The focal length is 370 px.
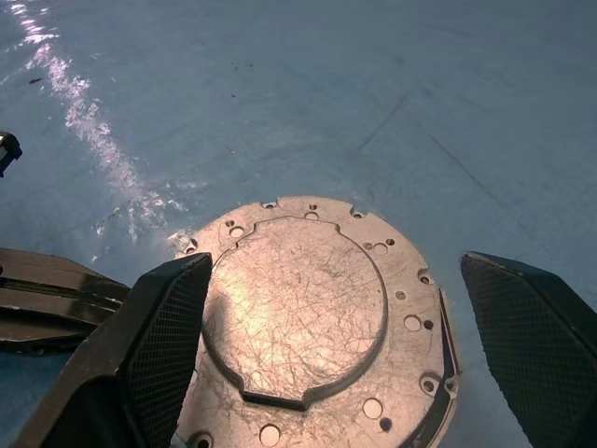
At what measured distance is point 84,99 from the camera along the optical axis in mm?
263

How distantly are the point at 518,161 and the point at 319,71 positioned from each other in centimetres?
14.4

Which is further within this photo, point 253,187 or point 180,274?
point 253,187

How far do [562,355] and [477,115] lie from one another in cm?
20.1

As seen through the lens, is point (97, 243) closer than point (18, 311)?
No

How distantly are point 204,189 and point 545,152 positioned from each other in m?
0.193

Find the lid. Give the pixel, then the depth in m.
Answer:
[308, 312], 0.103 m

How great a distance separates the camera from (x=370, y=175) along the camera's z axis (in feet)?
0.671

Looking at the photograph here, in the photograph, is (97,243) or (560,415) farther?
(97,243)

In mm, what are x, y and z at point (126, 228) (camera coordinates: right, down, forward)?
(-90, 1, 190)

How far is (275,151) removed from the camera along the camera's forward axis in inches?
8.63

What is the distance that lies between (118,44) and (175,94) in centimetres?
10.2

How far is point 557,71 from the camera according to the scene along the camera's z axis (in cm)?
25.2

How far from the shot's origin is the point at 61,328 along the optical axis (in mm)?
132

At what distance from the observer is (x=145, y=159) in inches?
8.71

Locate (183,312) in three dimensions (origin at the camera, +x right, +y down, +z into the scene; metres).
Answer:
(-0.026, 0.019, 0.083)

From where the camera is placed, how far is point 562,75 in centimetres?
24.9

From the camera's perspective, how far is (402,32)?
290mm
